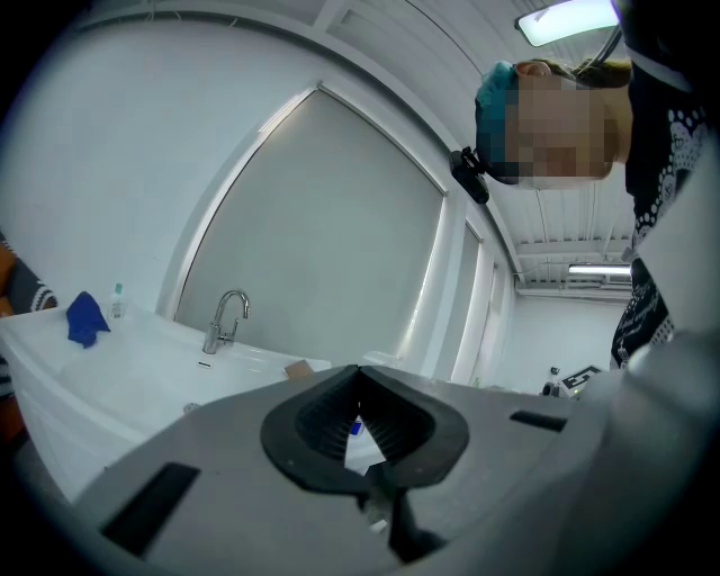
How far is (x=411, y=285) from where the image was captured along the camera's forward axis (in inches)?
54.42

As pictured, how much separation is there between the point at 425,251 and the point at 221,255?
1517 millimetres

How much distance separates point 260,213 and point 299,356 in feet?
2.63

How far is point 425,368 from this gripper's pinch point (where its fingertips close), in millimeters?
1409

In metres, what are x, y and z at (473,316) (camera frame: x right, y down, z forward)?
(1.509, 0.424, 1.950)

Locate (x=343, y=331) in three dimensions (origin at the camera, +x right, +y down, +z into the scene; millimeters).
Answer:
(-87, 298, 1049)

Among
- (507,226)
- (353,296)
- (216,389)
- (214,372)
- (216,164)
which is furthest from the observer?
(507,226)

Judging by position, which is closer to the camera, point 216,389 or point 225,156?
point 216,389

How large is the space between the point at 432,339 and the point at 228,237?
1516mm

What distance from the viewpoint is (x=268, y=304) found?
0.80 m

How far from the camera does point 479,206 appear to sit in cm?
180.7

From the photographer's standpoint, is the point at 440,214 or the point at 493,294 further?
the point at 493,294

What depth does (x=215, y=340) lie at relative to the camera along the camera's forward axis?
1.561 ft

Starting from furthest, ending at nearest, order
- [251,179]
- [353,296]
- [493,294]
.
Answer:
[493,294] > [353,296] > [251,179]

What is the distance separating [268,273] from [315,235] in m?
0.33

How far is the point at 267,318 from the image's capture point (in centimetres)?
80.0

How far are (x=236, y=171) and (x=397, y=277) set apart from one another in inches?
48.68

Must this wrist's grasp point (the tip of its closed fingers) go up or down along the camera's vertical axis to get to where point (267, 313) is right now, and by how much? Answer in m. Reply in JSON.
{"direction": "down", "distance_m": 0.095}

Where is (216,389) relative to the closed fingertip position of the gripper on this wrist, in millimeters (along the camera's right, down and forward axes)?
(-435, 268, 267)

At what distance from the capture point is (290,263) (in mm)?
860

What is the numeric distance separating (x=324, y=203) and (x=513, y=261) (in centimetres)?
351.1

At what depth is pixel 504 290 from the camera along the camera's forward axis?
244.2 centimetres

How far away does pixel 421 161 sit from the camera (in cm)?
141.5

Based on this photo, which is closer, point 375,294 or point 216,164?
point 216,164

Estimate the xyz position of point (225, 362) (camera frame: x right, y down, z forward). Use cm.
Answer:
(-46.0, 27.5, 47.4)

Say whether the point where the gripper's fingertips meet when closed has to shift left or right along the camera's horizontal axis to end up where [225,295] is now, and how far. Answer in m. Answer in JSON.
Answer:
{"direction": "left", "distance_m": 0.454}

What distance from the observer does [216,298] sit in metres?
0.67
